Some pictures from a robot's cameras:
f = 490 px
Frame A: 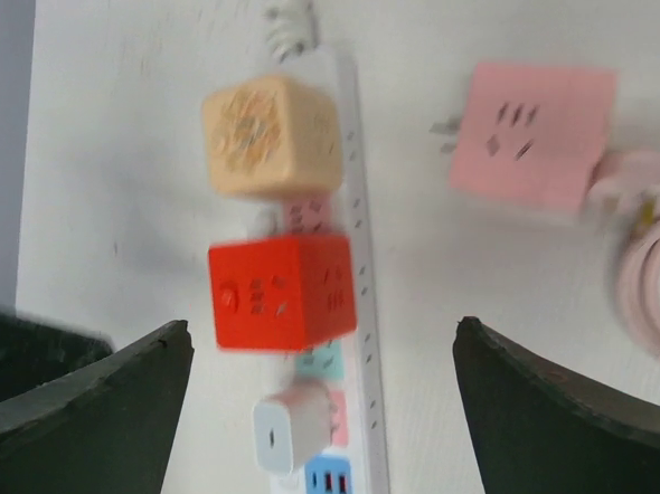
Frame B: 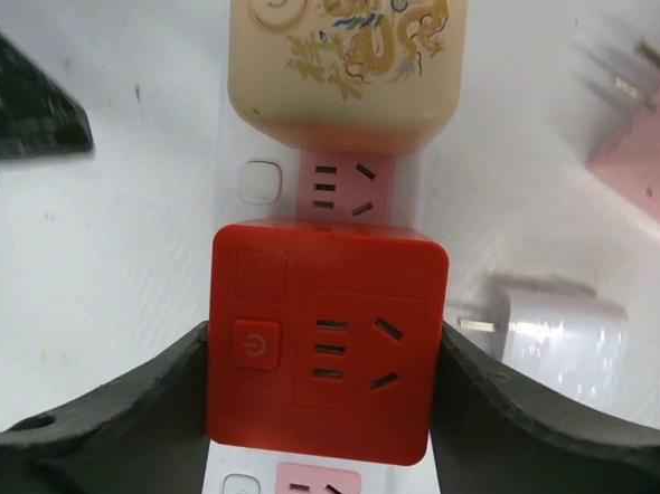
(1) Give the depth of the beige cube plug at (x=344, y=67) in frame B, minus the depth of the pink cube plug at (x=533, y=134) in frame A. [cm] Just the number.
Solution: -9.7
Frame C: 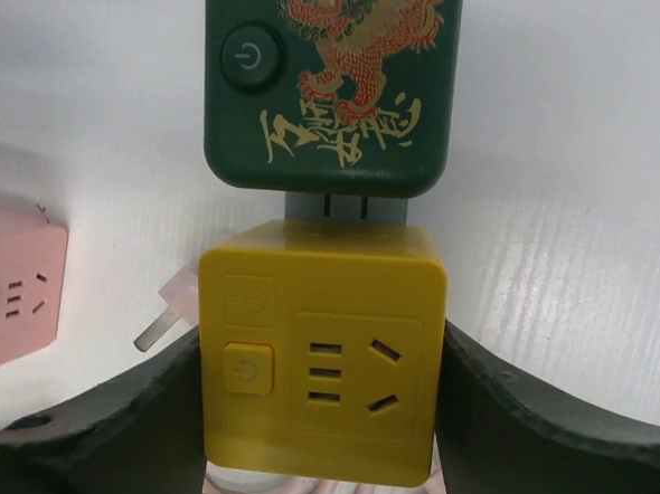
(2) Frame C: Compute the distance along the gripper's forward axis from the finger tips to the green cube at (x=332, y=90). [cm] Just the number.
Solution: 1.6
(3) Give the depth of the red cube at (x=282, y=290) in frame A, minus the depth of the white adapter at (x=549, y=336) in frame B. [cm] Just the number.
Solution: 6.8
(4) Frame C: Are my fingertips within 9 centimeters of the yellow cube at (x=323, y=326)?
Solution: Yep.
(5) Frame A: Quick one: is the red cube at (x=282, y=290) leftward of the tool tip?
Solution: Yep.
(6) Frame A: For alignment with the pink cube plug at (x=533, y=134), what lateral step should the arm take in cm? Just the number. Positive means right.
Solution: 9.0
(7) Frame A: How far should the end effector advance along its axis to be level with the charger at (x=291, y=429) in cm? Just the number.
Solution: 1.8
